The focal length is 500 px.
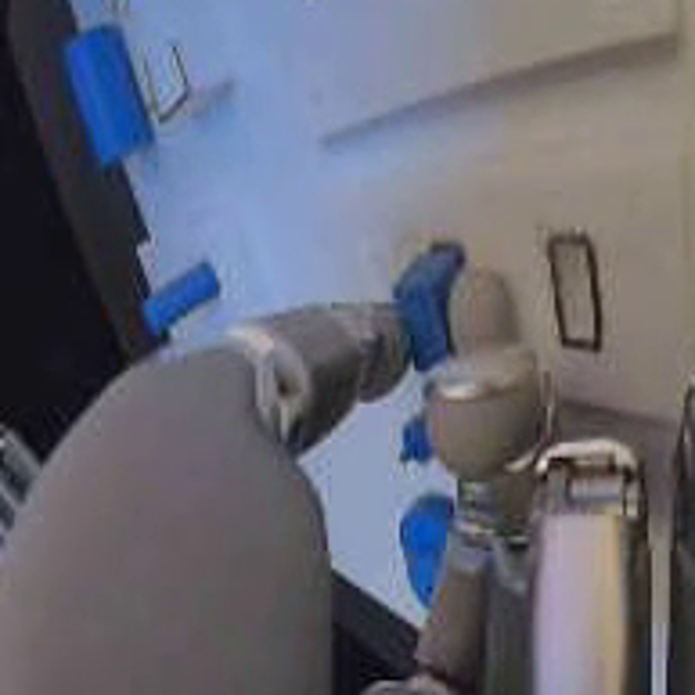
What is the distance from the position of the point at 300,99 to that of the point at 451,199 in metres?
0.06

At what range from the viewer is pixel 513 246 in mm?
116

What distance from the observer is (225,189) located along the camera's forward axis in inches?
8.62

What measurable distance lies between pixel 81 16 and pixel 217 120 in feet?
0.56

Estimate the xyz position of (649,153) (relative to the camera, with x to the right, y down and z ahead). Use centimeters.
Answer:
(6.1, -3.3, 8.5)

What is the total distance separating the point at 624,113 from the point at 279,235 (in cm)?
14.1

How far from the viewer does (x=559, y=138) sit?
0.325 feet

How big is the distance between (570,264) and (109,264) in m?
0.50

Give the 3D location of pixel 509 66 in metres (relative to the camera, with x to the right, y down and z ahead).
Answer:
(0.034, -0.050, 0.096)

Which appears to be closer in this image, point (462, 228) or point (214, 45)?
point (462, 228)

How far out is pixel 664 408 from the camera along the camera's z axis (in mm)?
99

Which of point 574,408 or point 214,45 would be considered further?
point 214,45

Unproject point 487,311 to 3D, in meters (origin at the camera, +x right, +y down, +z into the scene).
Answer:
(0.035, -0.008, 0.118)

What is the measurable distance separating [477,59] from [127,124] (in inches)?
8.37

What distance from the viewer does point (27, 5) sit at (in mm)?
389

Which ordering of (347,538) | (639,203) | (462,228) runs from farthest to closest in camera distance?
(347,538) > (462,228) > (639,203)

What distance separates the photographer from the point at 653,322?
0.10 m

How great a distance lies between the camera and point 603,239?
9.8cm

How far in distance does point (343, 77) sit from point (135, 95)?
16.9cm

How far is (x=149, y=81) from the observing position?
19.6cm

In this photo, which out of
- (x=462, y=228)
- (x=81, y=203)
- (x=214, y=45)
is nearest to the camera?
(x=462, y=228)

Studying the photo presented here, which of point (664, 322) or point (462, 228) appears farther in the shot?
point (462, 228)

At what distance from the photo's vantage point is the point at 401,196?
0.14 meters
